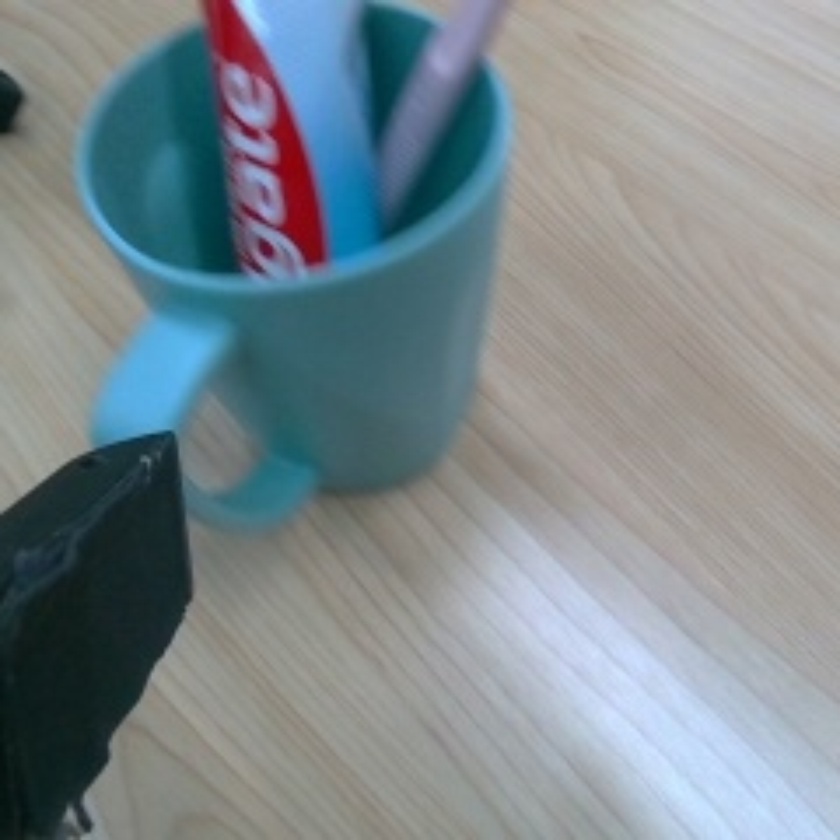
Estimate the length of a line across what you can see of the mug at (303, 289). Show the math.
True size ≈ 7.7 cm
Edges: (124, 264), (485, 315)
Size in pixels = sqrt((485 - 124)^2 + (315 - 264)^2) = 365 px
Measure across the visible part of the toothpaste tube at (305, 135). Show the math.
True size ≈ 3.1 cm
Edges: (222, 142), (369, 130)
Size in pixels = sqrt((369 - 222)^2 + (142 - 130)^2) = 147 px
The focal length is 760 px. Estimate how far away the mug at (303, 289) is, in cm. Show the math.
Distance from the camera = focal length * true size / size in pixels = 760 * 7.7 / 365 = 16.0 cm
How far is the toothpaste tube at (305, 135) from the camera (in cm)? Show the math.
Distance from the camera = focal length * true size / size in pixels = 760 * 3.1 / 147 = 16.0 cm
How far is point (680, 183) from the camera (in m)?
0.281
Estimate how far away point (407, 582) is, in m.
0.207
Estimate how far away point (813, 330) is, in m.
0.245
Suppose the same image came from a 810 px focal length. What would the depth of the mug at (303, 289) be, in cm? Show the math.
Distance from the camera = focal length * true size / size in pixels = 810 * 7.7 / 365 = 17.1 cm
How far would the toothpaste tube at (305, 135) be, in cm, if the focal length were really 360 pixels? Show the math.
Distance from the camera = focal length * true size / size in pixels = 360 * 3.1 / 147 = 7.6 cm
